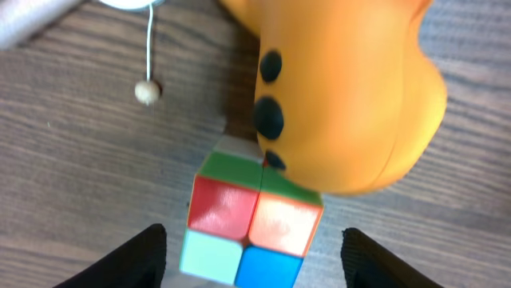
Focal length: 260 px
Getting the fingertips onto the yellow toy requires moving 2.6 centimetres to the right, 5.4 centimetres up and 0.4 centimetres back.
